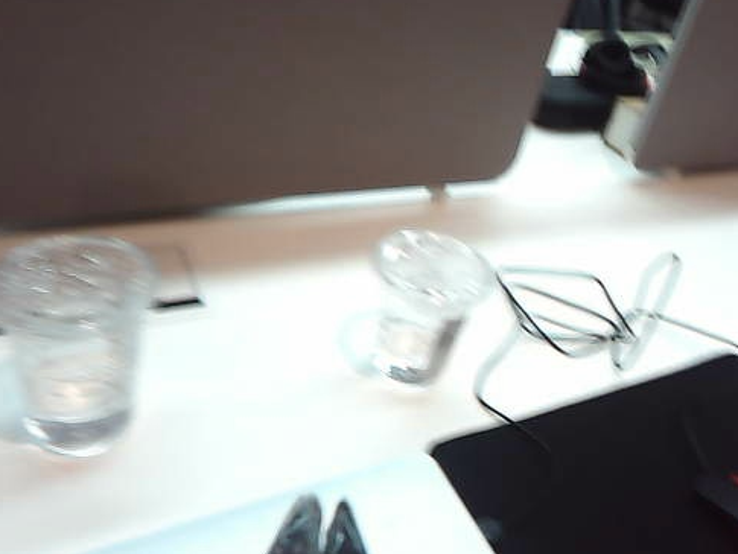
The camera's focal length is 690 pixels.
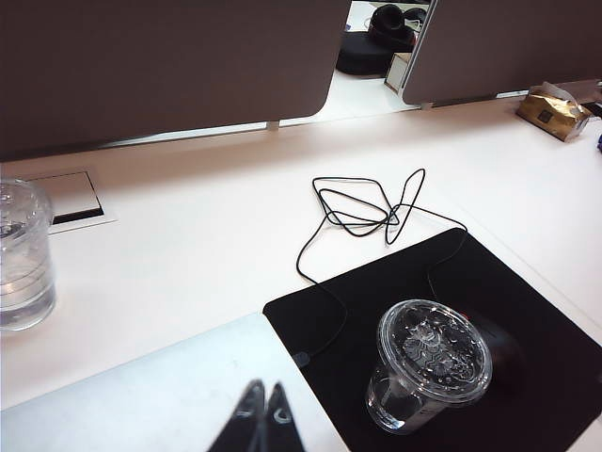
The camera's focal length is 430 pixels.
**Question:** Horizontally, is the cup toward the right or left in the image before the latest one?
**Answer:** left

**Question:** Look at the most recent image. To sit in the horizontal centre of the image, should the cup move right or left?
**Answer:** left

